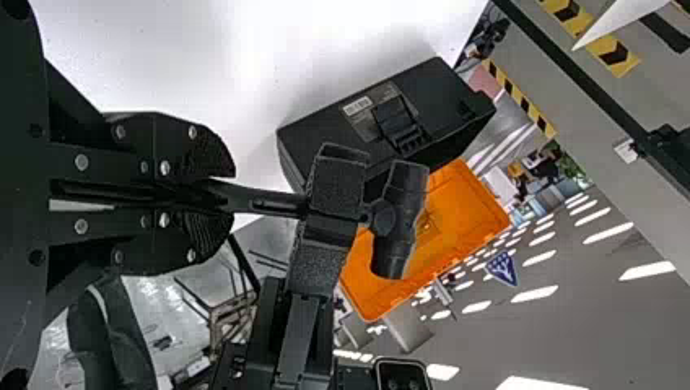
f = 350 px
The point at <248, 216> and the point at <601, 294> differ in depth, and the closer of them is the point at <248, 216>.
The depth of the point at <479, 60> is 2.6 m.
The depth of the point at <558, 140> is 2.5 m.
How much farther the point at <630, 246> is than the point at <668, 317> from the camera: 1.6 m.
